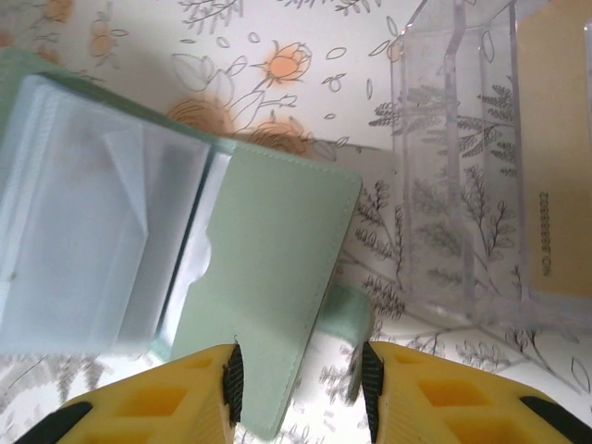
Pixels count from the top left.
**Question:** Can you tell how far pixel x=93, y=396 is from the camera? Use metres.
**Answer:** 0.065 m.

**Question:** For this image, determine the depth of pixel x=462, y=173. Use metres.
**Answer:** 0.137 m.

**Question:** the depth at pixel x=482, y=400? Use metres.
**Answer:** 0.064 m.

